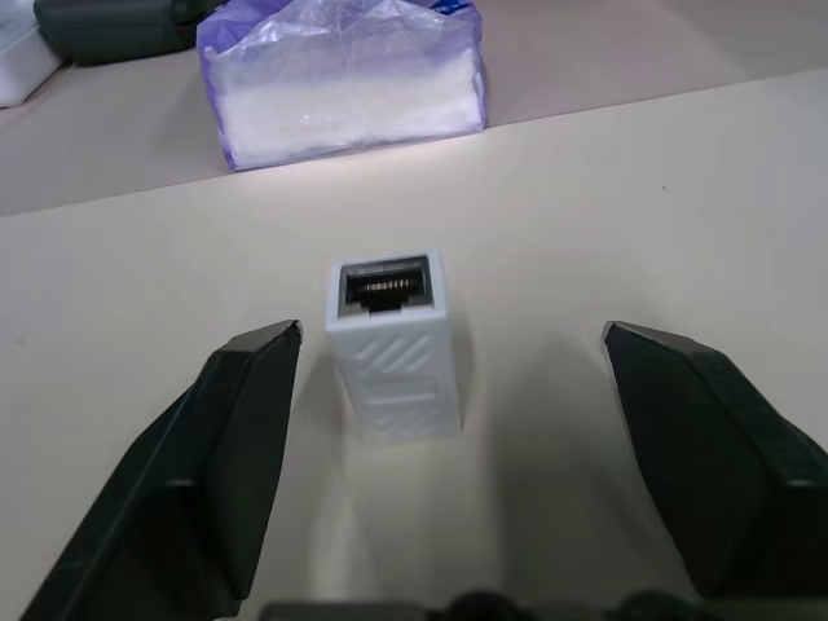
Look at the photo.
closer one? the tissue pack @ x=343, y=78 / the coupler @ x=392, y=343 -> the coupler
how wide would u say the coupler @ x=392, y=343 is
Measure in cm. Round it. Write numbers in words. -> two centimetres
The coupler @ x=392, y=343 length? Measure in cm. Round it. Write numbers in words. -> three centimetres
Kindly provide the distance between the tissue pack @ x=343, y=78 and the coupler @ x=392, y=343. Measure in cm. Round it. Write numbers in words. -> ten centimetres
